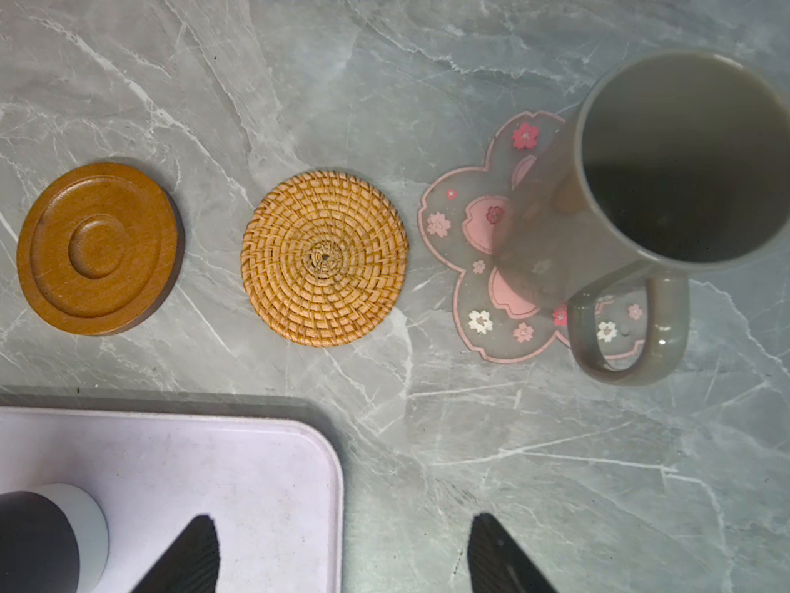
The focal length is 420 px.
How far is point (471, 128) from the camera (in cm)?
28.1
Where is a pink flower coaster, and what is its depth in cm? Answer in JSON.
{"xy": [508, 329], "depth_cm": 25.8}
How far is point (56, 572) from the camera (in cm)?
20.9
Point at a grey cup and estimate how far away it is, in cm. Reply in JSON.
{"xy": [658, 126], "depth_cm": 18.6}
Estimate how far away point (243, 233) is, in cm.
28.1
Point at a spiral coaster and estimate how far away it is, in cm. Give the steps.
Location: (325, 238)
Opposite edges: (314, 346), (333, 171)
Size in pixels = √((333 − 314)² + (346 − 171)²) = 176 px
Physical size ≈ 10.6 cm
Depth = focal length × physical size ÷ size in pixels = 420 × 10.6 ÷ 176 = 25.3 cm
